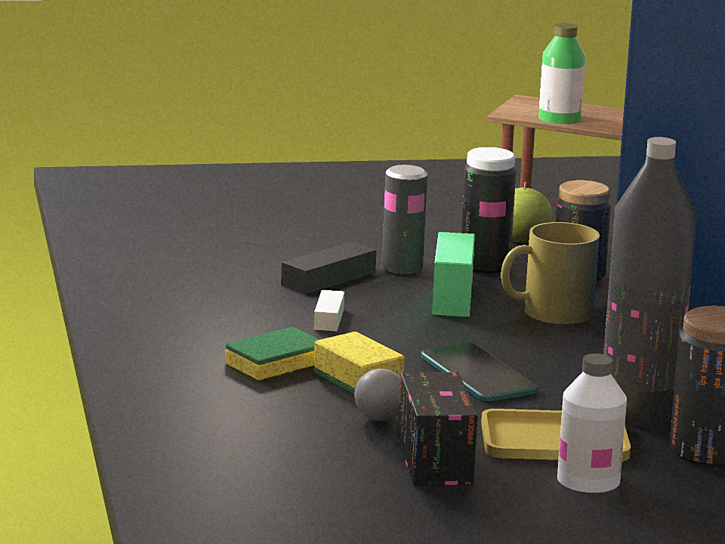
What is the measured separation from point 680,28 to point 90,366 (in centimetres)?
76.3

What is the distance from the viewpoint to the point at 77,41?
21.762 ft

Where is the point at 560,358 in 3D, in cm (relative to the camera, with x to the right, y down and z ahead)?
(23.2, 10.1, 277.9)

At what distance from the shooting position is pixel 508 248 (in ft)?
10.012

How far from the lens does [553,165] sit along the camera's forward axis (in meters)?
3.521

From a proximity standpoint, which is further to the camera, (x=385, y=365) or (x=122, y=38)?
(x=122, y=38)

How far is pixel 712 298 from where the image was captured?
2.722m

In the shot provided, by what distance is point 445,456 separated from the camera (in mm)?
2419

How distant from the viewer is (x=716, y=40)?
2.625m

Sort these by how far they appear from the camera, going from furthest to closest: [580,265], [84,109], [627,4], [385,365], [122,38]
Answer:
[627,4]
[122,38]
[84,109]
[580,265]
[385,365]

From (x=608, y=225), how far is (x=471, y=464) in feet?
2.216

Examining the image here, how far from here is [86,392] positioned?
262.6cm

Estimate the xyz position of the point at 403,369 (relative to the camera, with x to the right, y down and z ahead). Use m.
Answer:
(0.046, 0.109, 2.665)

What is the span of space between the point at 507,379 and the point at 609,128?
601mm

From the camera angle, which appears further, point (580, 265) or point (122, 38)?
point (122, 38)

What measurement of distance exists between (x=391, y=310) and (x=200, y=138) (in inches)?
115.23

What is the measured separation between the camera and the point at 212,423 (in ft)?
8.391
